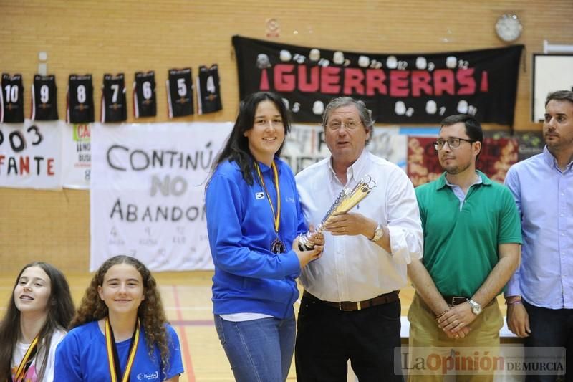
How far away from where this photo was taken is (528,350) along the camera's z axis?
3811 mm

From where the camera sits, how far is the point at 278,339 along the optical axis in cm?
291

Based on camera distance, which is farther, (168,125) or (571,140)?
(168,125)

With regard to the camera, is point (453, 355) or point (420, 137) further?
point (420, 137)

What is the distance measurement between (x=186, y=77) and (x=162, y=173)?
5.91ft

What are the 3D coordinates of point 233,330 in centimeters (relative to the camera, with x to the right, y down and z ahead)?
(-23, 60, 282)

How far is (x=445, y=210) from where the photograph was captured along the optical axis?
3.72 metres

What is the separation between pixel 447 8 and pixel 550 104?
926 centimetres

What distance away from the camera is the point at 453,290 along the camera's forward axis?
12.0 feet

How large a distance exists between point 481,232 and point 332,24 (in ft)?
30.0

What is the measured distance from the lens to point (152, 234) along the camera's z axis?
11789 mm

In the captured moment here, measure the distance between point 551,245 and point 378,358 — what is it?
129 cm

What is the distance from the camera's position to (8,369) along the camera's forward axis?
3.65 meters

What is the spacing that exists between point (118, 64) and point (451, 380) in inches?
370

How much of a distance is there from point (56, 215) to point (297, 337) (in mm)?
9236

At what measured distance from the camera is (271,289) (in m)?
2.85

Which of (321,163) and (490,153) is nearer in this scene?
(321,163)

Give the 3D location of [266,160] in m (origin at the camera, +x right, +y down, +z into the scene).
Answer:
(-0.09, -0.14, 3.00)

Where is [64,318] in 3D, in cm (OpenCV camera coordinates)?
(-130, 75, 382)

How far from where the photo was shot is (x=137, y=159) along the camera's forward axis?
1177 cm

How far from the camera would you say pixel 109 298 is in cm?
314

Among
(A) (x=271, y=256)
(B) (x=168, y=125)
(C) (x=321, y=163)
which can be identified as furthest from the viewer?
(B) (x=168, y=125)

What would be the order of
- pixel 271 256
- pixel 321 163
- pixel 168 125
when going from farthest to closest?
pixel 168 125 > pixel 321 163 > pixel 271 256
